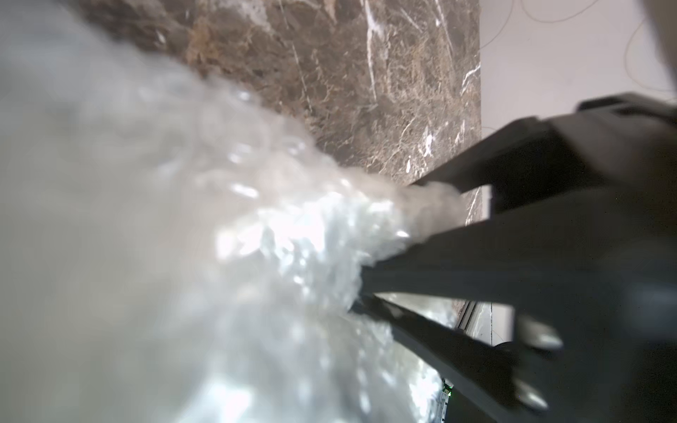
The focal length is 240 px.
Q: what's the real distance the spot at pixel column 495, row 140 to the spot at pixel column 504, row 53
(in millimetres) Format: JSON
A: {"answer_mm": 424}
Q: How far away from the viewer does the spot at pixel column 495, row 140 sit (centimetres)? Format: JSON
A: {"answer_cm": 8.7}
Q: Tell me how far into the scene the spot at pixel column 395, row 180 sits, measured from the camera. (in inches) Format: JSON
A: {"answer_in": 7.9}
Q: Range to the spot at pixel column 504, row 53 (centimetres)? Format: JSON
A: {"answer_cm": 38.2}
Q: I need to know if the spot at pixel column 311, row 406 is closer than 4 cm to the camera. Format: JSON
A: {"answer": false}
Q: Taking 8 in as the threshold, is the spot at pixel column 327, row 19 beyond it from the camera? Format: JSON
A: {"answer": false}
